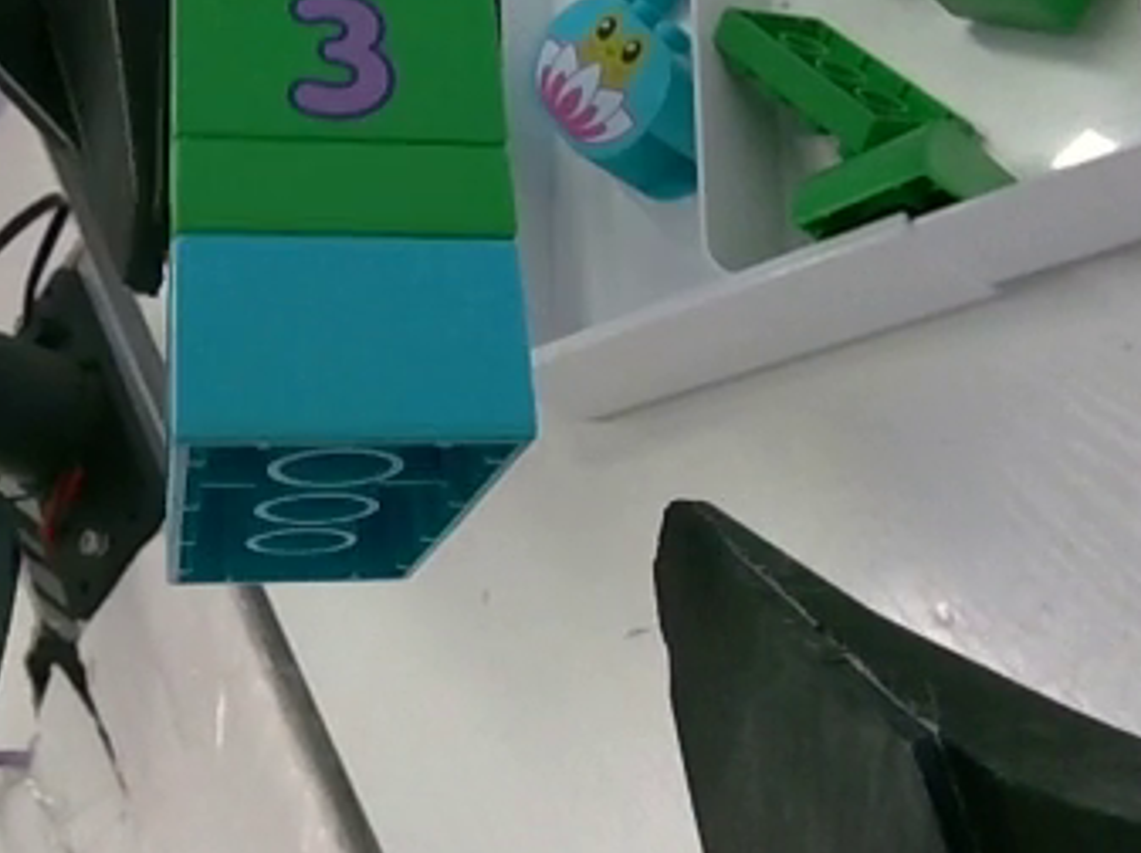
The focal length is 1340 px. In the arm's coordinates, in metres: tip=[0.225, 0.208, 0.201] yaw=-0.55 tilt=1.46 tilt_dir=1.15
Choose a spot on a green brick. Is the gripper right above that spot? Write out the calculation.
Green brick: pixel (235, 187)
Going straight down, the gripper lands at: (331, 523)
Gap right in the image ≈ 0.027 m, ignoring height (the point only appears left of the landing spot because of the viewpoint)
Gap up in the image ≈ 0.014 m
Image right, in the arm's axes = (cos(yaw), sin(yaw)) = (cos(-0.55), sin(-0.55)) = (0.853, -0.523)
Image up, in the arm's axes = (-sin(yaw), cos(yaw)) = (0.523, 0.853)
Move = gap right × image right + gap up × image up = 0.027 × (0.853, -0.523) + 0.014 × (0.523, 0.853) = (0.030, -0.002) m
Goal = tip + move = (0.225, 0.208) + (0.030, -0.002) = (0.255, 0.206) m
Distance to move = √(0.030² + (-0.002)²) = 0.030 m
Lined up (within 0.02 m)? 0.030 ≥ 0.02, so no
